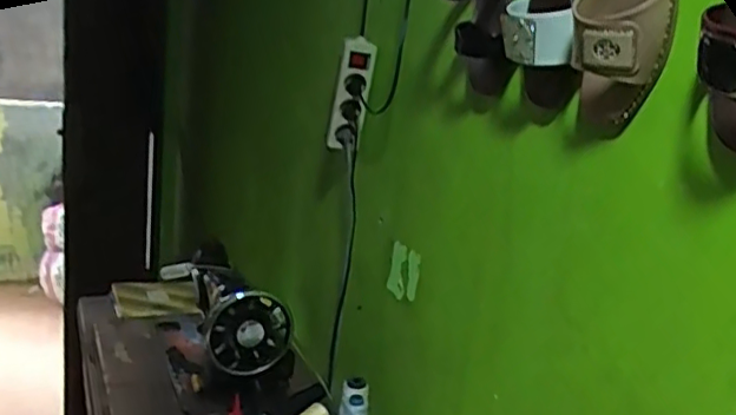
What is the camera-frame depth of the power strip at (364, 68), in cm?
113.2
